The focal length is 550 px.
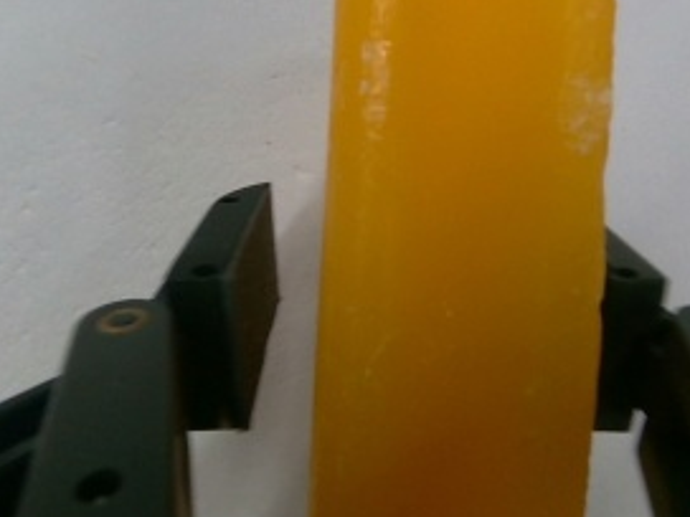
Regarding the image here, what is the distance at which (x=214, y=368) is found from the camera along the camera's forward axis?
0.262 feet

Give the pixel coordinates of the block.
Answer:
(465,193)

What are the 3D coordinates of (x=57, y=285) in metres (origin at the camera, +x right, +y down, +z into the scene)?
(-0.065, 0.006, 0.125)

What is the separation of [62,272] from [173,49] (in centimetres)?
5.7

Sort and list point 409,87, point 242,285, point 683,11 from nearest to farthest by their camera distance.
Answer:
point 409,87, point 242,285, point 683,11

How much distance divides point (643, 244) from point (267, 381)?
0.294 feet

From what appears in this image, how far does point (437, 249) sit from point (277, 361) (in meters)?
0.074

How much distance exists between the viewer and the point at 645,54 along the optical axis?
12.2 cm

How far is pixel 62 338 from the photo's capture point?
126 mm

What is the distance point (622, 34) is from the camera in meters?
0.122

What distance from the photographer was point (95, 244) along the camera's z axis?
0.125m

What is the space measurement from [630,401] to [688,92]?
0.080 m

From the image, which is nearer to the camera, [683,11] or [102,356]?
[102,356]

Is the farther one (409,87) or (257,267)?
(257,267)

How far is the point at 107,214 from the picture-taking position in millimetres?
125

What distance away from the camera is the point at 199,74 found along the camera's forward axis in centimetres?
12.4

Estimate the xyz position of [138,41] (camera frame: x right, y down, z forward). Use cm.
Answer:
(-4.7, -4.9, 12.4)

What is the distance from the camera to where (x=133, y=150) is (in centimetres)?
12.5
